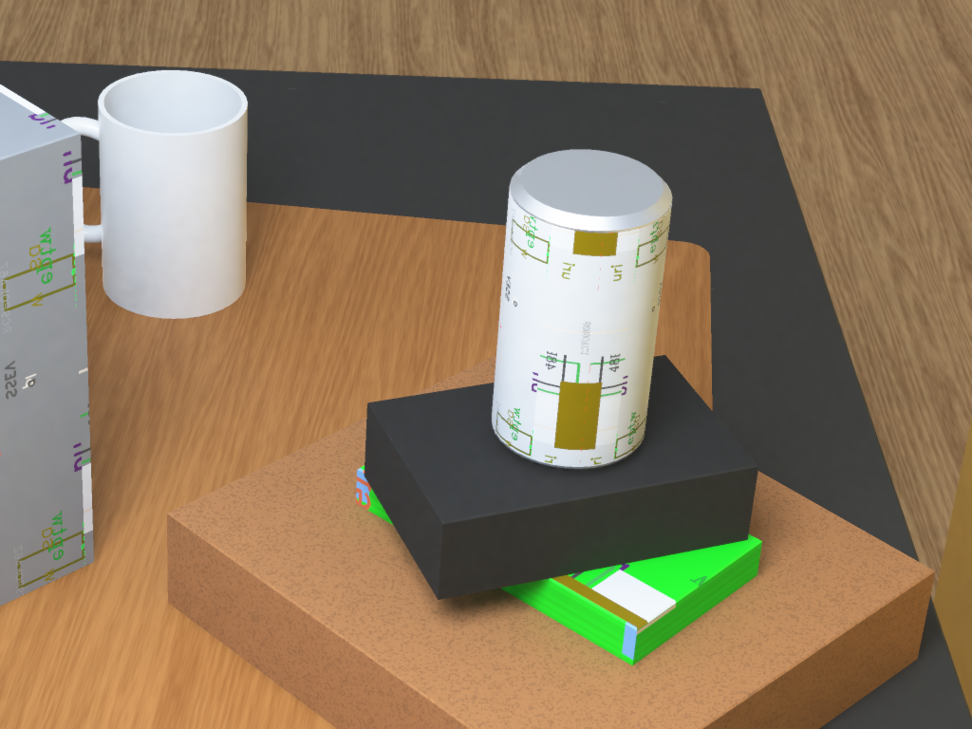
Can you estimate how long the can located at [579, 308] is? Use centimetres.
13

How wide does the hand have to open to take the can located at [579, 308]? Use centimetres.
7

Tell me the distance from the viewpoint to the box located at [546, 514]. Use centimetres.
98

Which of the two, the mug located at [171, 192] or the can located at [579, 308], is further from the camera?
mug

